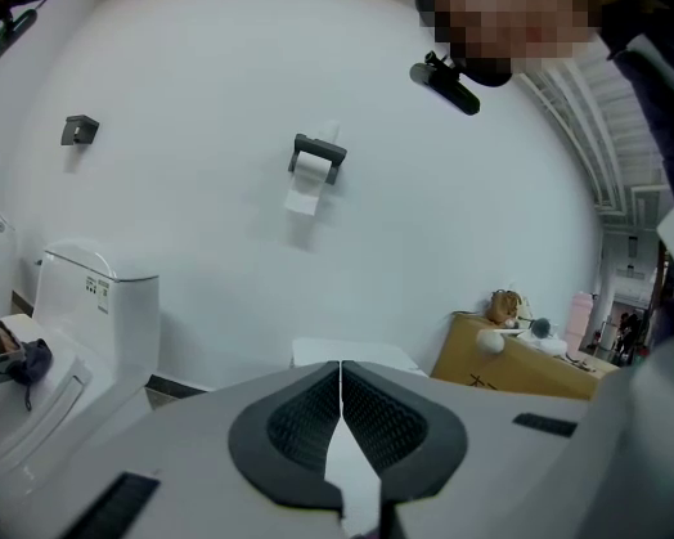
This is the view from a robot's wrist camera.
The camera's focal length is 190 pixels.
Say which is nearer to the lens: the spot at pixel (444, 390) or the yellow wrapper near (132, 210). no yellow wrapper in view
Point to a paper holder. (314, 156)
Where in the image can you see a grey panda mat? not found
